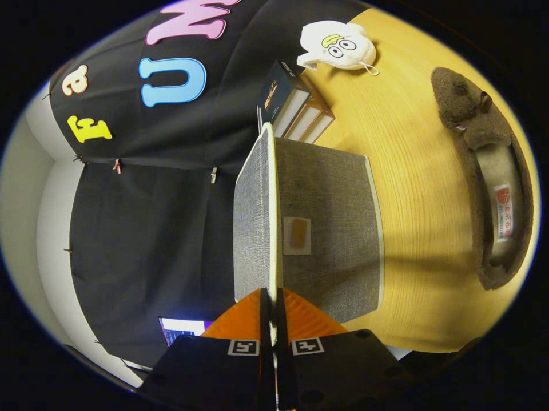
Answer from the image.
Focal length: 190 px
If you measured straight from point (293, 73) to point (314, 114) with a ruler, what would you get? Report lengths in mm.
150 millimetres
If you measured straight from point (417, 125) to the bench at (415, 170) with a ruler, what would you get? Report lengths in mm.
76 millimetres
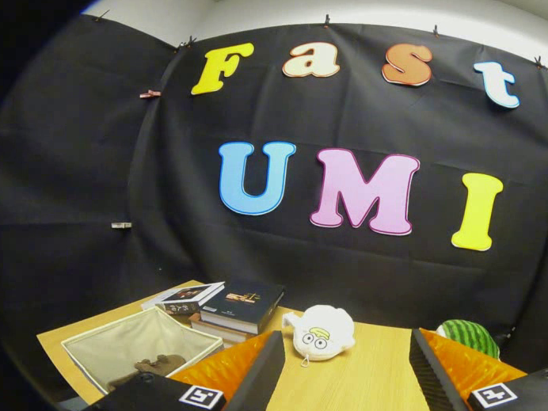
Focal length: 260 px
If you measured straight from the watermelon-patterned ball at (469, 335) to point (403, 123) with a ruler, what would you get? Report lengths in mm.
801 millimetres
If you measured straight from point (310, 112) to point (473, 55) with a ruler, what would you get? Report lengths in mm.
777 millimetres
